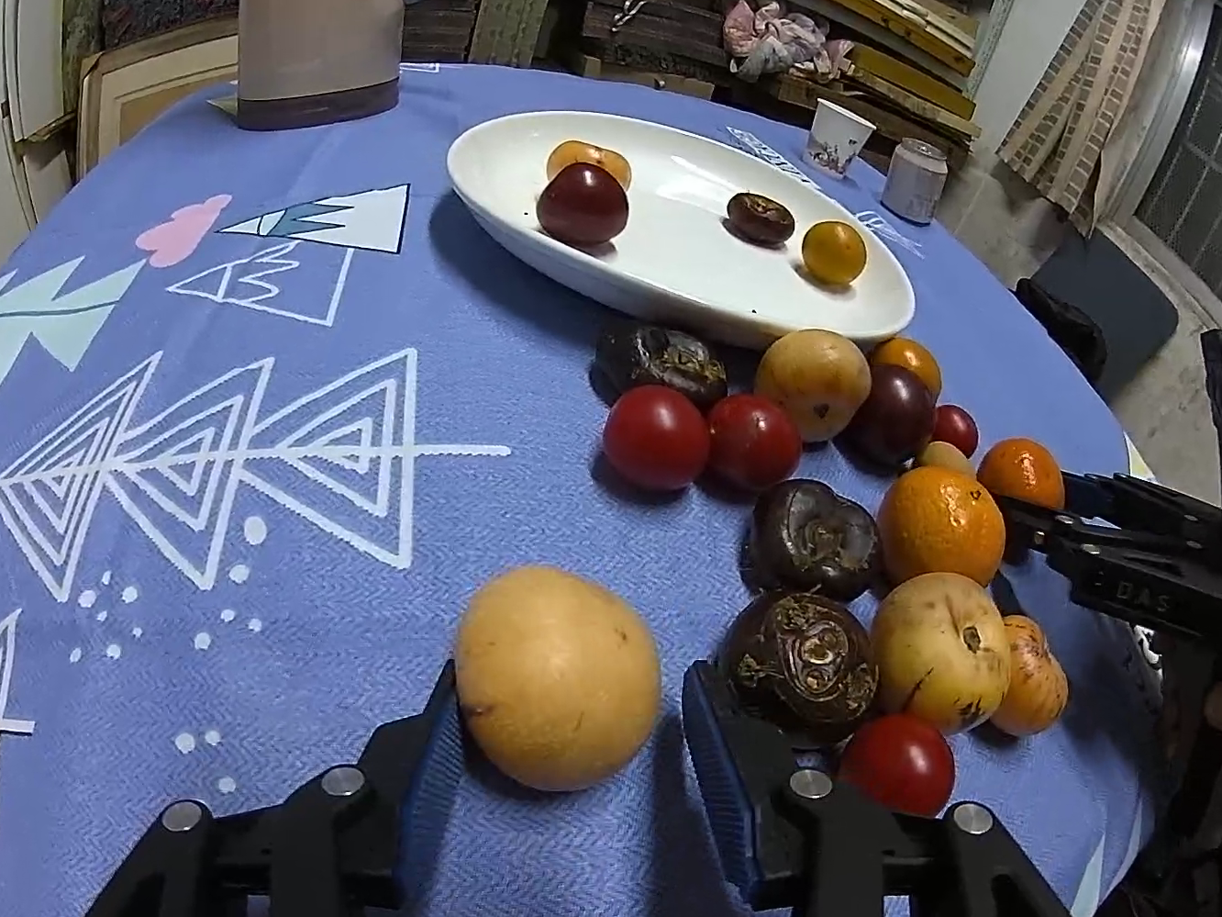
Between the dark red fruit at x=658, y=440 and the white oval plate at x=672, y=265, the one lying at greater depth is the white oval plate.
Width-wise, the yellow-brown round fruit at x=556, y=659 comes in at 0.04 m.
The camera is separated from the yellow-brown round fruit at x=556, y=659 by 0.10 m.
